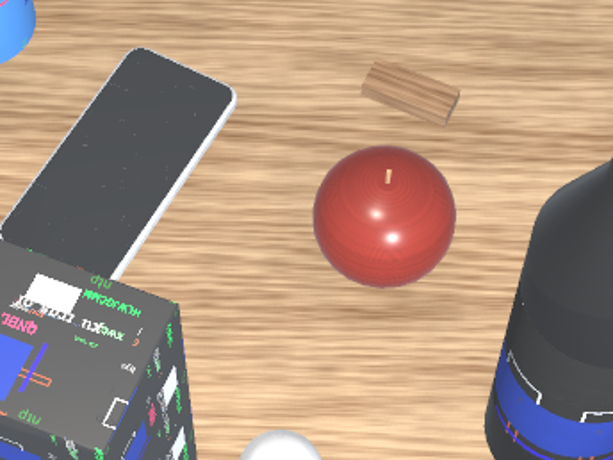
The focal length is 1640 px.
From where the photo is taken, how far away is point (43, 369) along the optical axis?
1.938 feet

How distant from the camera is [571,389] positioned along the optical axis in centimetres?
72.0

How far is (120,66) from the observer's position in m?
0.94

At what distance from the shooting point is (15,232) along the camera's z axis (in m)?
0.89

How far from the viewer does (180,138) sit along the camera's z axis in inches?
36.26

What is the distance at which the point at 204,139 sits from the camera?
0.92 m

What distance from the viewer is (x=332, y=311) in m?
0.88

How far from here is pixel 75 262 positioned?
2.886 ft
